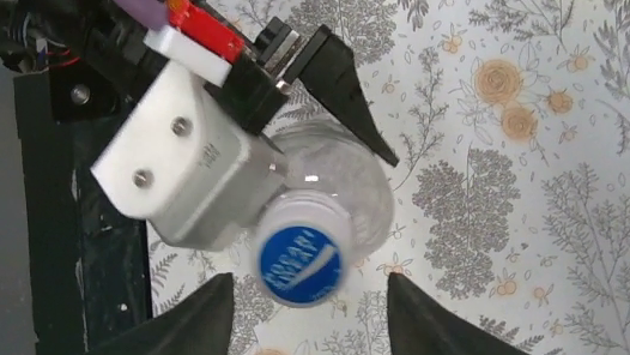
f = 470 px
Q: I want to know how far the bottle cap is from the camera. Round it. Reply in plain English.
A: Roughly 14 cm.
Q: Sighting down the gripper, is the bottle cap within 3 cm of that line?
A: yes
